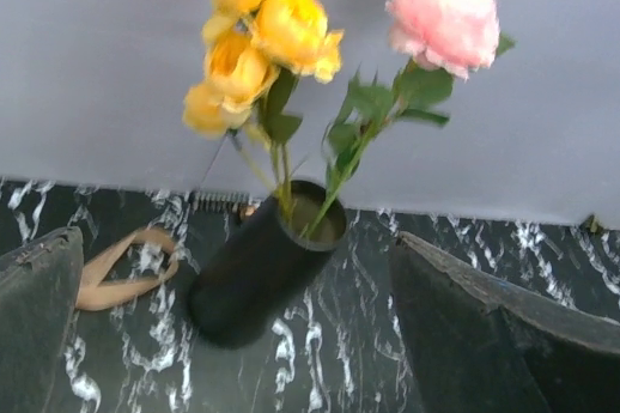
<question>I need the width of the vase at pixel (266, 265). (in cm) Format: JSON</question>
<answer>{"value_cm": 8.0}</answer>
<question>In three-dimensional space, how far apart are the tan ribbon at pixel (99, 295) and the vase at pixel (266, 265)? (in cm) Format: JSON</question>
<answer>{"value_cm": 20.4}</answer>
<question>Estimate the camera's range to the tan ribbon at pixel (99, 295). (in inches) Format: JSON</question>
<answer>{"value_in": 21.5}</answer>
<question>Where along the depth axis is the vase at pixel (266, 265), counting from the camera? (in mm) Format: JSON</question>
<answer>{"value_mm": 445}</answer>
